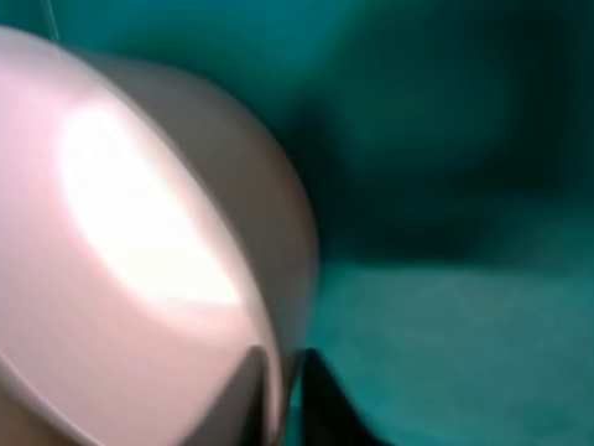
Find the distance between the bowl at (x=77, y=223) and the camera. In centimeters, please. 13.9
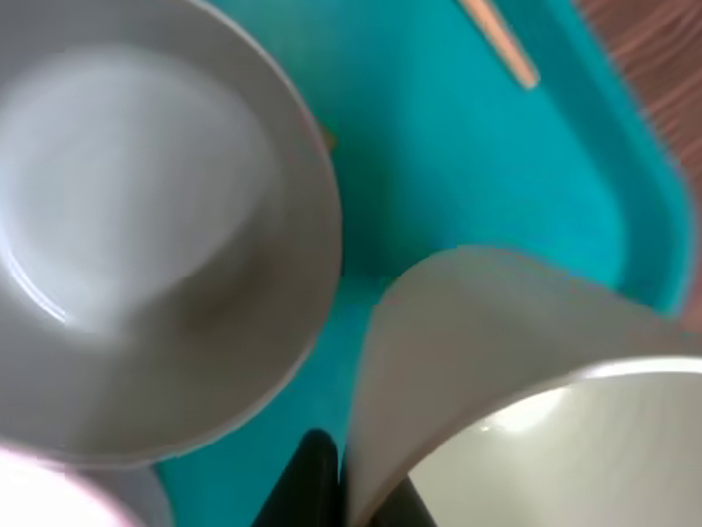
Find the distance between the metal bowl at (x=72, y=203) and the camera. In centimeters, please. 17.3
